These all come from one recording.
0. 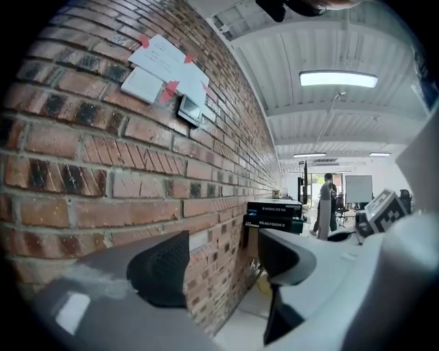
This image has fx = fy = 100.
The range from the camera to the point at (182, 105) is 255 mm.
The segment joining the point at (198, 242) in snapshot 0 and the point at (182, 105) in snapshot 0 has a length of 443 mm.
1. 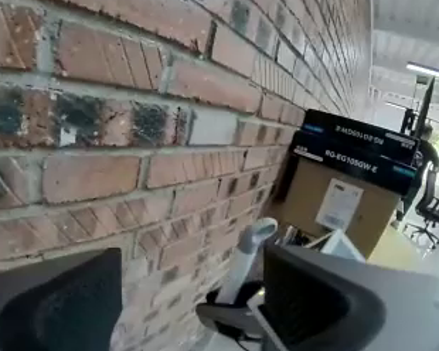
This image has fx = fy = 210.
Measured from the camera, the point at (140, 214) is 275 mm away.
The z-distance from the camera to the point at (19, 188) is 140 mm.
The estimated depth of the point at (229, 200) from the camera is 473 mm.
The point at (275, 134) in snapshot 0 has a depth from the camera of 2675 mm.
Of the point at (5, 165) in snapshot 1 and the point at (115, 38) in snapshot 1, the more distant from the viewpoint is the point at (115, 38) in snapshot 1.
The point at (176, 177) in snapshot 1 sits 301 mm from the camera.
